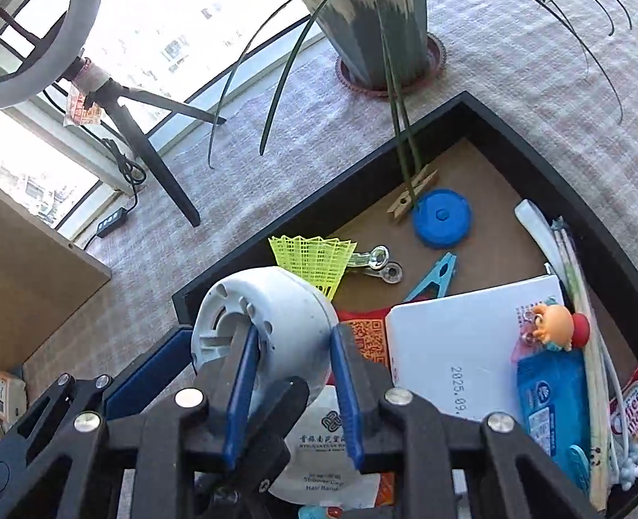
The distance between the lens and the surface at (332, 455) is 0.19 metres.
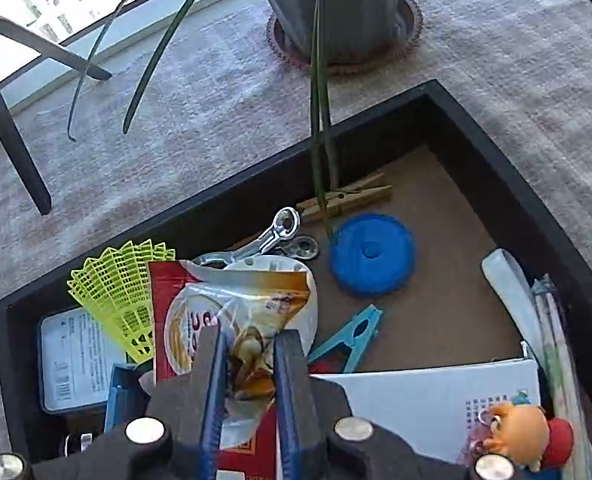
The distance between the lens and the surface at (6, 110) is 0.29 metres.
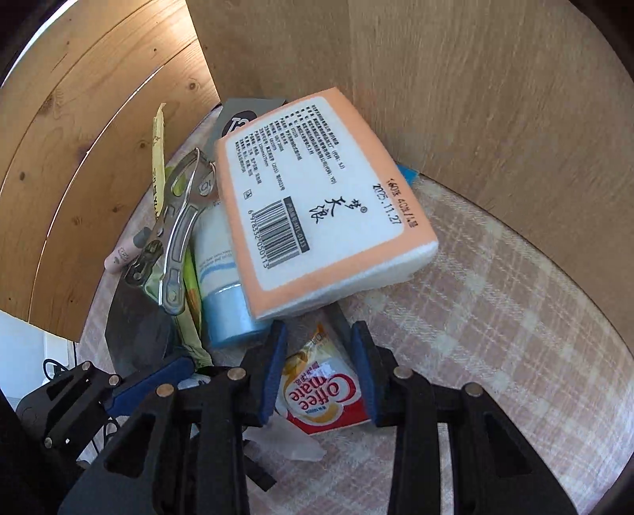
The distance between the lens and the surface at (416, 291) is 0.12 metres.
